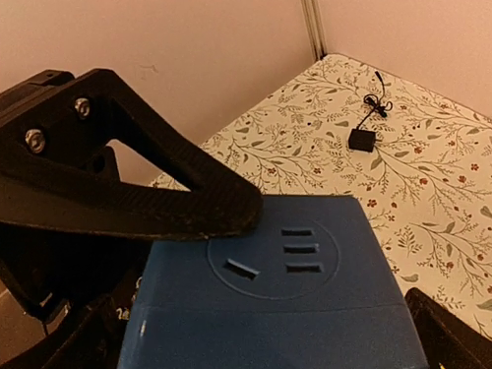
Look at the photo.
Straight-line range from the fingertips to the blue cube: 32 millimetres.
